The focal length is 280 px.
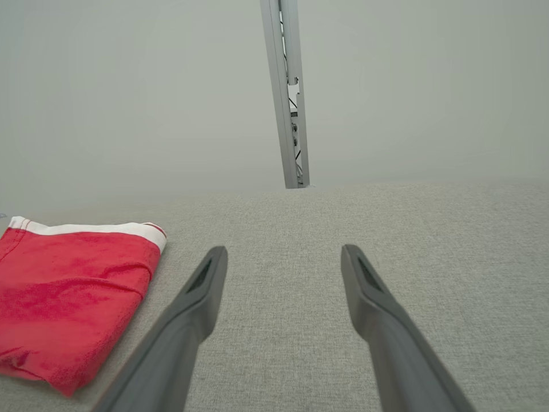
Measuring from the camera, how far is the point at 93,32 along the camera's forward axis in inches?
23.89

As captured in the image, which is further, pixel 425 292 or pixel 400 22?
pixel 400 22

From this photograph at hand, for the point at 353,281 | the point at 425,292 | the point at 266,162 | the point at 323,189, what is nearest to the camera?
the point at 353,281

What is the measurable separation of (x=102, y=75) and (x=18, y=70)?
0.711ft

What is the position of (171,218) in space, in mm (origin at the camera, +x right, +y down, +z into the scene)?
(-144, 18, 394)

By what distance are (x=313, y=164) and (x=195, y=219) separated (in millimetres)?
413

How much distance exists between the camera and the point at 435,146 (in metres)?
0.645

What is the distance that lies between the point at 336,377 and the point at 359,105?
583 mm

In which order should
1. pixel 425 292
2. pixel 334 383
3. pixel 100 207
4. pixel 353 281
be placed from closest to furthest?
pixel 353 281 < pixel 334 383 < pixel 425 292 < pixel 100 207

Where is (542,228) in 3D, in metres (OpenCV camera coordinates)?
(0.277, 0.023, 0.278)

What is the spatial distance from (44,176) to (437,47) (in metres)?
1.045

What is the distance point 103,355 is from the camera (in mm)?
197

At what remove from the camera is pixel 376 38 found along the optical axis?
558mm

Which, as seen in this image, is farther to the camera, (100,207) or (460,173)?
(460,173)

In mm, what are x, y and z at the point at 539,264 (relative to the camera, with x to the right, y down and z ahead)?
(233, 52, 236)

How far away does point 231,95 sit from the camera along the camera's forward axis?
64.8 centimetres

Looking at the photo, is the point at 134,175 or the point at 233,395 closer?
the point at 233,395

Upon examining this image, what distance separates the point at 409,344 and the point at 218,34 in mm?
674

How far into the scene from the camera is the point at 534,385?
156mm

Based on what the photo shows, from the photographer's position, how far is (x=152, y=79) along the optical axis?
25.40 inches

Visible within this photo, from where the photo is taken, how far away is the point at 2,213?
0.870m

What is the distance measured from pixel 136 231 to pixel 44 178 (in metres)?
0.737

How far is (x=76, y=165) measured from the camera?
773 mm
